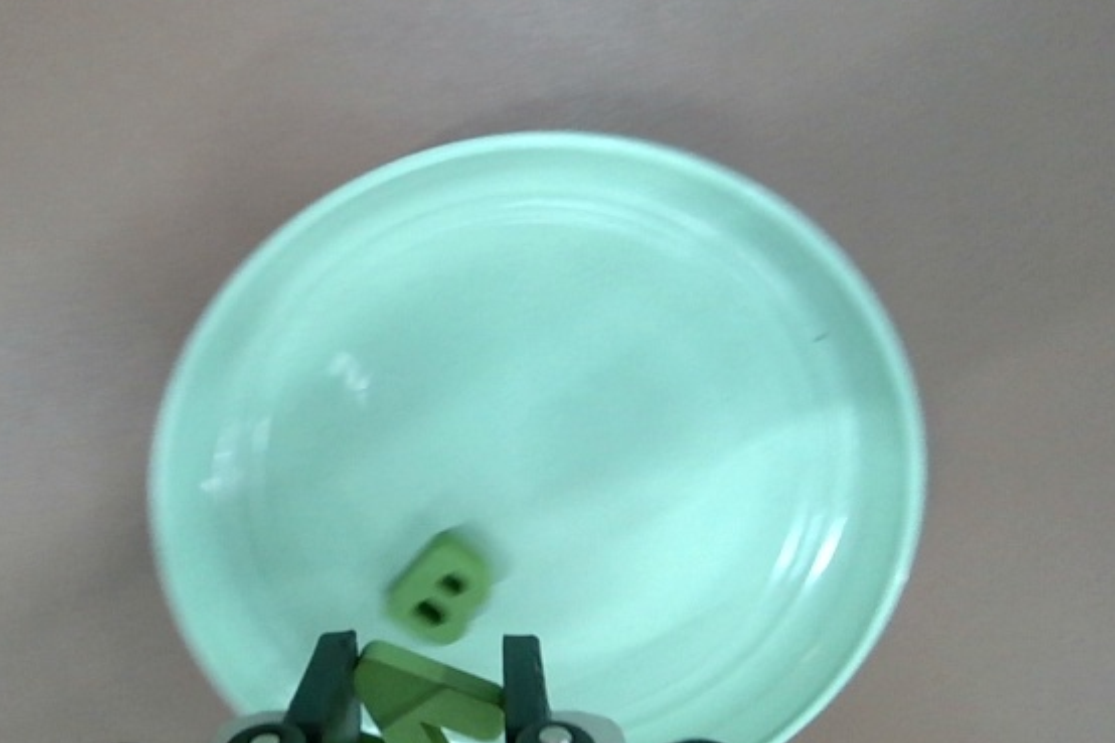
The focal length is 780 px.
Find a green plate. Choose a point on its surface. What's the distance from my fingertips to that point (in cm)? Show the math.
Where the fingertips would meet: pixel (428, 675), depth ≈ 16.4 cm
Green plate: pixel (580, 349), depth ≈ 21.1 cm
Forward = object depth − fingertip depth = 21.1 − 16.4 = 4.7 cm
Right of the fingertips ≈ 3.8 cm
Down from the fingertips ≈ -7.1 cm
Total distance = √(forward² + right² + down²) = √(4.7² + 3.8² + (-7.1)²) = 9.3 cm
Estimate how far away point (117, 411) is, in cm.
22.0
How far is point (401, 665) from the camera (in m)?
0.153
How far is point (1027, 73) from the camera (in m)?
0.193
